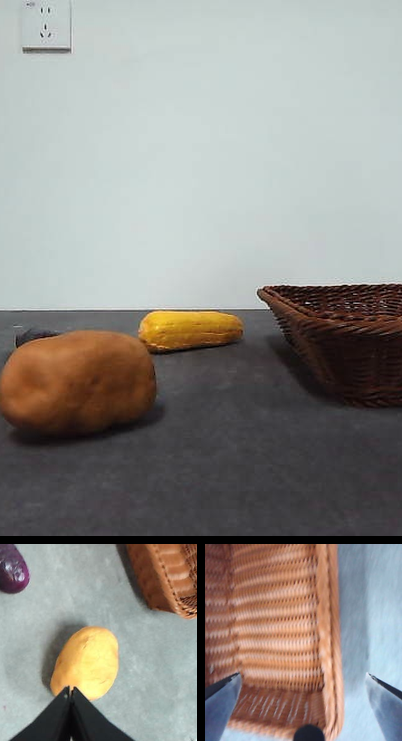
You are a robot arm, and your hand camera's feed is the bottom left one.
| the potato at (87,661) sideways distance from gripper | right: 1.6 centimetres |
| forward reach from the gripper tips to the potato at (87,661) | 12.2 centimetres |
